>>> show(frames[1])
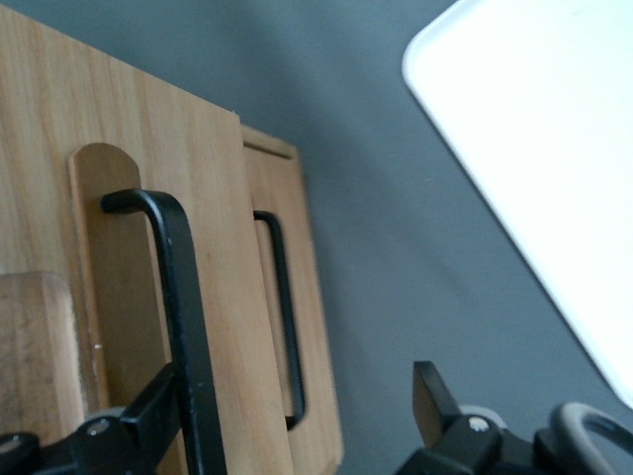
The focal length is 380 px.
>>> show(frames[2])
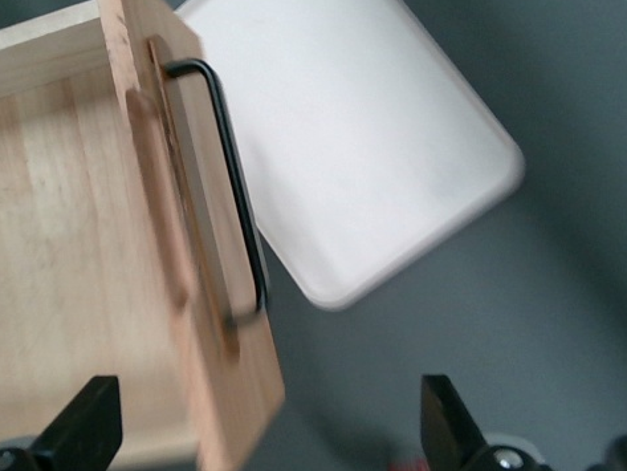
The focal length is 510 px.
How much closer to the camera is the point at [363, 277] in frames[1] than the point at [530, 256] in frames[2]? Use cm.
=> 13.7 cm.
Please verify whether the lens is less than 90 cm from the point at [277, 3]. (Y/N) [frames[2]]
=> Y.
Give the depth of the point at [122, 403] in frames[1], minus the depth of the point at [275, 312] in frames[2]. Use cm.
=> -43.8 cm.
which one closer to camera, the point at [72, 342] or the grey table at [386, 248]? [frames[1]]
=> The point at [72, 342].
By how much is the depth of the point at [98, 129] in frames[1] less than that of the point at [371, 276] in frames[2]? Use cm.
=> 39.3 cm.
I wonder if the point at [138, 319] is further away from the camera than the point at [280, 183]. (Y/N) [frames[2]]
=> N.
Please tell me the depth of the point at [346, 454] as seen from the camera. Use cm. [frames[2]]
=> 58.0 cm.
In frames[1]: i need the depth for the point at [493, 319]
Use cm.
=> 35.1 cm.
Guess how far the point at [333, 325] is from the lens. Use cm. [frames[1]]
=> 41.8 cm.
